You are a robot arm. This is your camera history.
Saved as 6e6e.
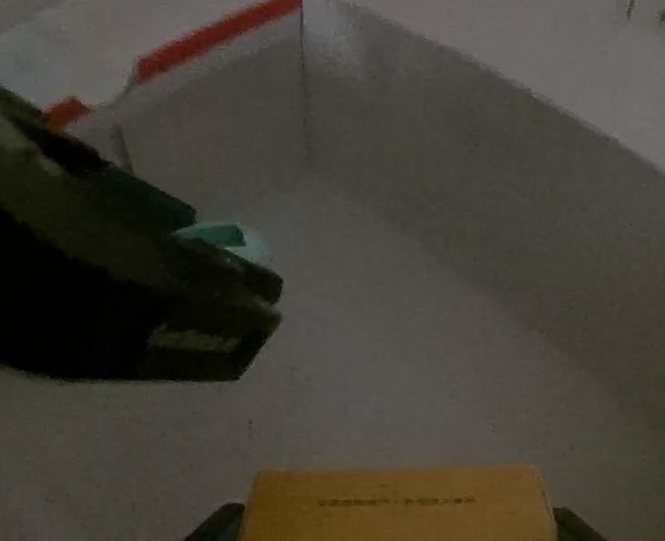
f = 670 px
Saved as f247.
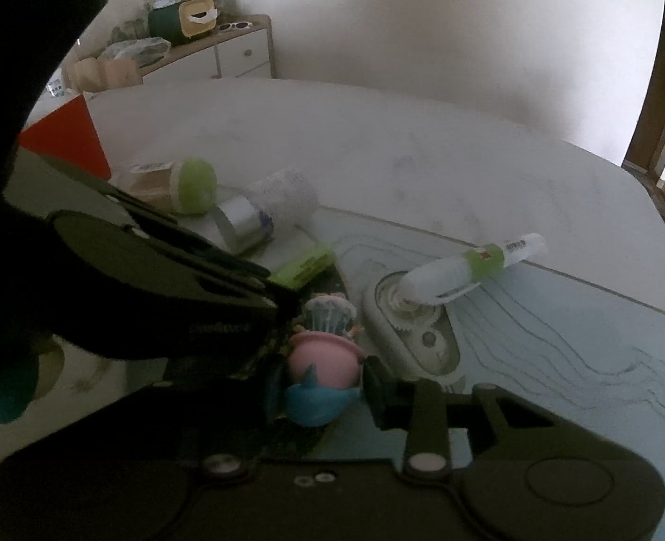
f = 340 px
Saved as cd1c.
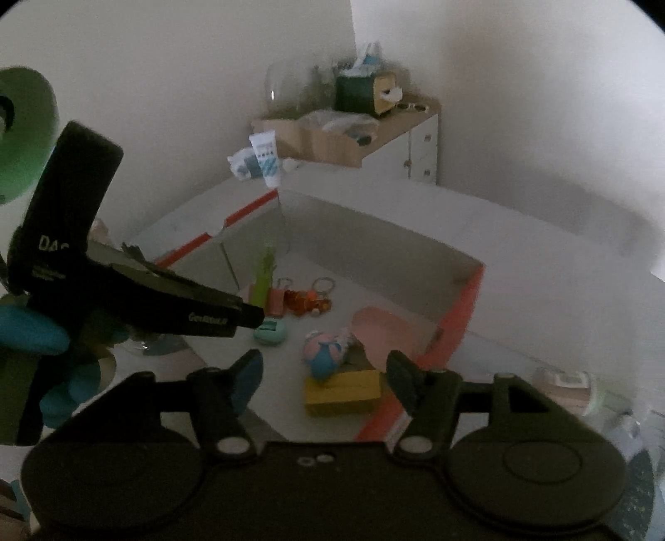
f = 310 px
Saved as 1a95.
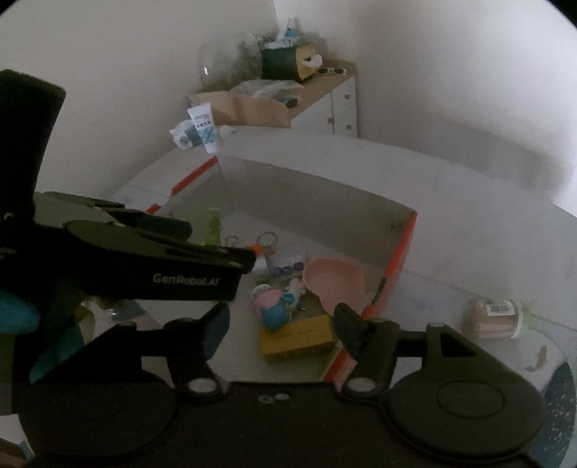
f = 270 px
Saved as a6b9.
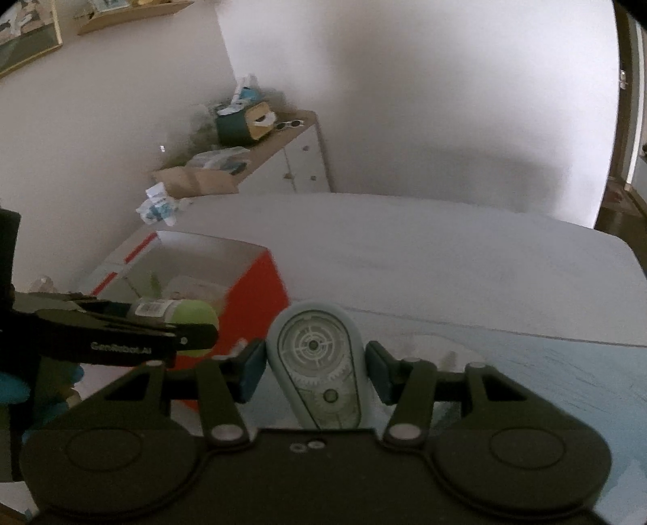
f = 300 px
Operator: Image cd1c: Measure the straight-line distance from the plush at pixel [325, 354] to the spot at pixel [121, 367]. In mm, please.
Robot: ~285 millimetres
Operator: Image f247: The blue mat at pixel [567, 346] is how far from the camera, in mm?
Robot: ~180 millimetres
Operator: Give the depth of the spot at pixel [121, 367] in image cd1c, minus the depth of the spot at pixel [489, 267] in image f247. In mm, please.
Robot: 144 millimetres
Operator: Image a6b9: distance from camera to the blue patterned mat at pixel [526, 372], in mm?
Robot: ~279 millimetres
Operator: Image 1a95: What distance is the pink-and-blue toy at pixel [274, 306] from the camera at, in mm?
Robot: ~252 millimetres
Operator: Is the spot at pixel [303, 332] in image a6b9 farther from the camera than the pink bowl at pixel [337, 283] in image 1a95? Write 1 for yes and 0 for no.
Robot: 0
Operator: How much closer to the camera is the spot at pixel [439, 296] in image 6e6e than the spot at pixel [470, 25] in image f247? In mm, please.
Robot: 482 millimetres
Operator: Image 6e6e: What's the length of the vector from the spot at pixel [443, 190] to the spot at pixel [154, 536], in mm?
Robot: ~185 millimetres
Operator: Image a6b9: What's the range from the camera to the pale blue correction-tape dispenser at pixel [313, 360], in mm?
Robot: ~129 millimetres
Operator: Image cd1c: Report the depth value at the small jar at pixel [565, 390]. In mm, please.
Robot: ~212 millimetres
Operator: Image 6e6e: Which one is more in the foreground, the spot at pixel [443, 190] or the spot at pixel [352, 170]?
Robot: the spot at pixel [443, 190]
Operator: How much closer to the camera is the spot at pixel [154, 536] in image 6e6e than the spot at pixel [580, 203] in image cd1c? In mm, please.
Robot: 592 millimetres
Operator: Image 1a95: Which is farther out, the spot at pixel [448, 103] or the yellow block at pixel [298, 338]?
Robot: the spot at pixel [448, 103]
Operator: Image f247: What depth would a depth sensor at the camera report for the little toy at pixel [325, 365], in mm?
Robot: ~131 millimetres
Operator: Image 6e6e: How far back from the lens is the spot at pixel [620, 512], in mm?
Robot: ~230 millimetres
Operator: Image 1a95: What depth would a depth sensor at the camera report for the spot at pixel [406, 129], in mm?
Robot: ~1013 millimetres
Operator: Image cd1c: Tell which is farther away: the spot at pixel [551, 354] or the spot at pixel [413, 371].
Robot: the spot at pixel [551, 354]
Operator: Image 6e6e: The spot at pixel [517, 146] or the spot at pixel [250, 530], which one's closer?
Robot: the spot at pixel [250, 530]
